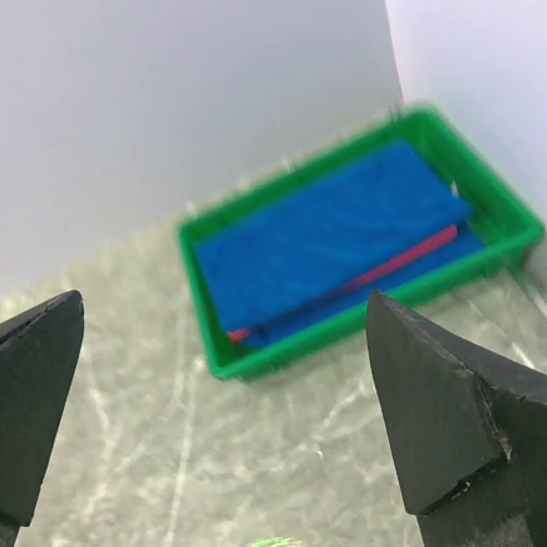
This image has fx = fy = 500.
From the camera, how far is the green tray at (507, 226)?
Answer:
Around 52.9 cm
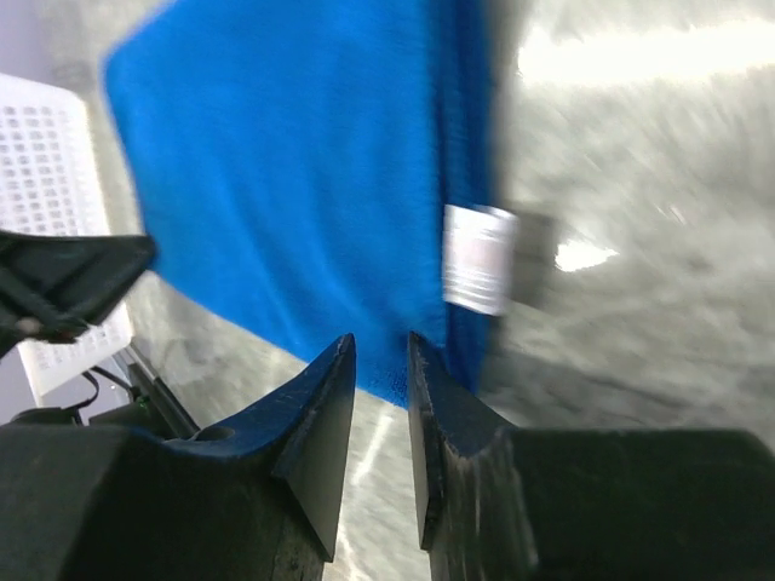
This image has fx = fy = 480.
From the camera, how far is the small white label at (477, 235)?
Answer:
Around 11.8 cm
